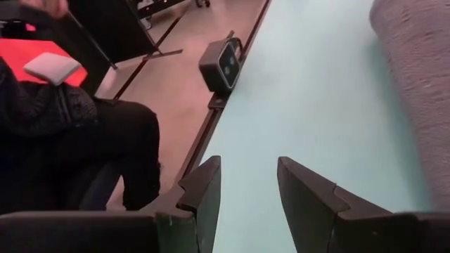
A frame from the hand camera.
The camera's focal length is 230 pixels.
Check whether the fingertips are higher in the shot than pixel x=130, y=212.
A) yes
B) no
A)
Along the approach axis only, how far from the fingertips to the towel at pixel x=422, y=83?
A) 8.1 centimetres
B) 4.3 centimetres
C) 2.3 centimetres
A)
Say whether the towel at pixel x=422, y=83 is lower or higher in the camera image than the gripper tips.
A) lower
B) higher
B)
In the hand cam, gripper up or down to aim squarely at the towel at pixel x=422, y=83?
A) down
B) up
B)
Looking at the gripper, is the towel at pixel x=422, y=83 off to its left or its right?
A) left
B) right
B)
